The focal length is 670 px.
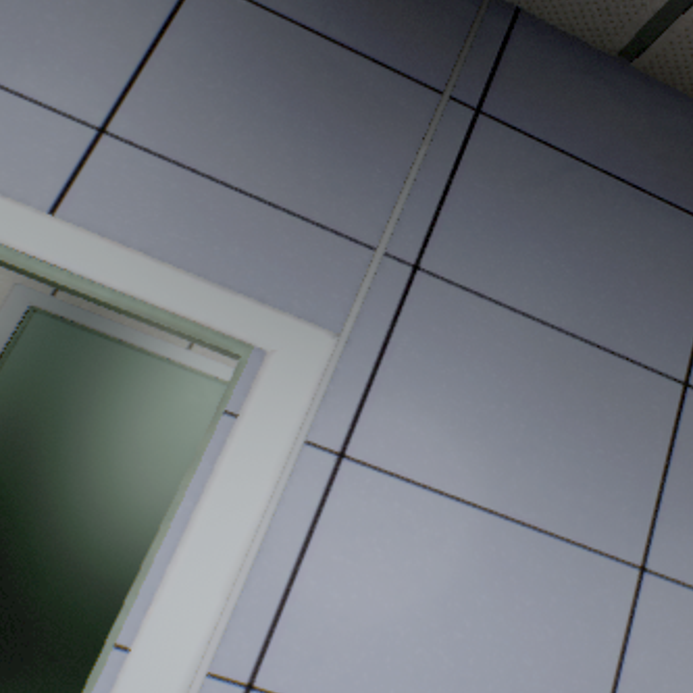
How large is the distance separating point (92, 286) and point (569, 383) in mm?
1171

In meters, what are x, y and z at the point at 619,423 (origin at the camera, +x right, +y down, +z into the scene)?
(0.72, 0.20, 1.71)

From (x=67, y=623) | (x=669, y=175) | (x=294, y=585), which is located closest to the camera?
(x=294, y=585)

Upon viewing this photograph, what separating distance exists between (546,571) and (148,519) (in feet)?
11.4

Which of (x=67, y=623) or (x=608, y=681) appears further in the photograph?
(x=67, y=623)

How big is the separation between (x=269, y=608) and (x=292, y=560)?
102mm

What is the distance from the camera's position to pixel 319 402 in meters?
1.61

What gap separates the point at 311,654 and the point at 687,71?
1.80m

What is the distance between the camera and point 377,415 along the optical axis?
5.38 ft

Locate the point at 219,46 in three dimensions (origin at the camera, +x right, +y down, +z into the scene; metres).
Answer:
(-0.32, -0.77, 1.68)

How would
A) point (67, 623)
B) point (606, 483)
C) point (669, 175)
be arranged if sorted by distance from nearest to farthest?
point (606, 483) → point (669, 175) → point (67, 623)

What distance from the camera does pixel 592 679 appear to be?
1.64m

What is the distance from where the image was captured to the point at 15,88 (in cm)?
161

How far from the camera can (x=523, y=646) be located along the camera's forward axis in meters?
1.63

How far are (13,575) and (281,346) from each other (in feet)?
12.0

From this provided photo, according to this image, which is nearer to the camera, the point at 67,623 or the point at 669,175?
the point at 669,175

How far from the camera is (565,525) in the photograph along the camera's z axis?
1664mm

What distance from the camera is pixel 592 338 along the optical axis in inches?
67.7

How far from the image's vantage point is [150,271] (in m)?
1.60

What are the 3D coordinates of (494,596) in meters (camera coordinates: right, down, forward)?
(0.36, 0.57, 1.63)

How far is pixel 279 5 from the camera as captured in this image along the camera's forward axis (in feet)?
5.60

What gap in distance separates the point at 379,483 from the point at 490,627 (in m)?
0.42
